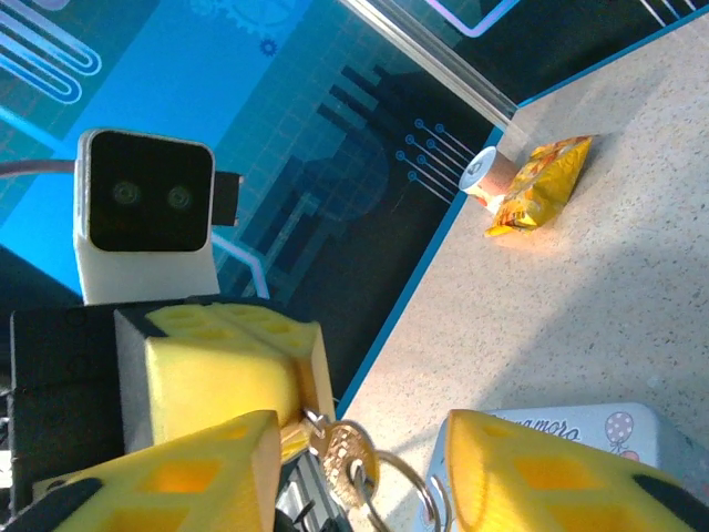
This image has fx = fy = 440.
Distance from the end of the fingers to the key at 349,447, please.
9 millimetres
